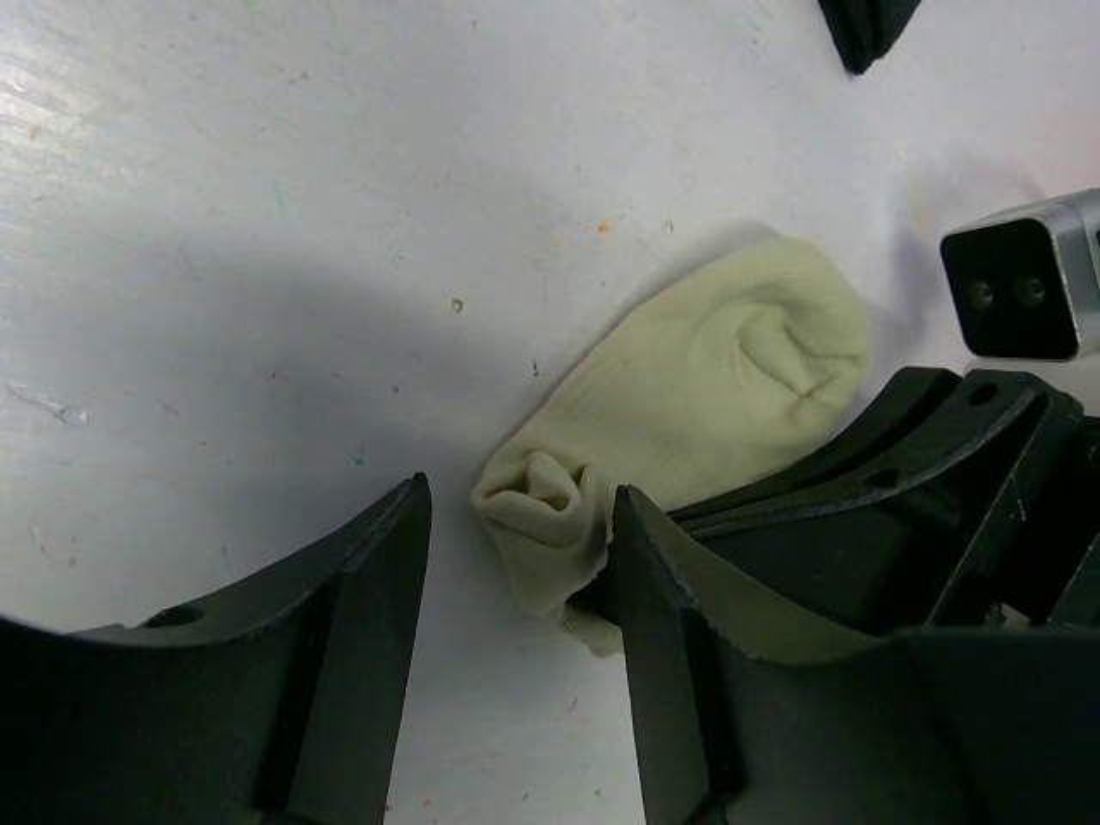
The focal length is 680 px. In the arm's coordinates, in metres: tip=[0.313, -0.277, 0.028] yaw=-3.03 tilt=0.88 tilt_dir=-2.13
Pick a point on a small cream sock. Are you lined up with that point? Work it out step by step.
Small cream sock: at (731, 373)
Going straight down, the gripper lands at: (500, 486)
Gap right in the picture ≈ 0.075 m
Gap up in the picture ≈ 0.020 m
Picture right, in the arm's axes = (cos(yaw), sin(yaw)) = (cos(-3.03), sin(-3.03)) = (-0.994, -0.111)
Picture up, in the arm's axes = (-sin(yaw), cos(yaw)) = (0.111, -0.994)
Move = gap right · picture right + gap up · picture up = 0.075 · (-0.994, -0.111) + 0.020 · (0.111, -0.994) = (-0.072, -0.028) m
Target = tip + move = (0.313, -0.277) + (-0.072, -0.028) = (0.241, -0.305) m
Length of the move = √((-0.072)² + (-0.028)²) = 0.077 m
Lined up (within 0.02 m)? 0.077 ≥ 0.02, so no
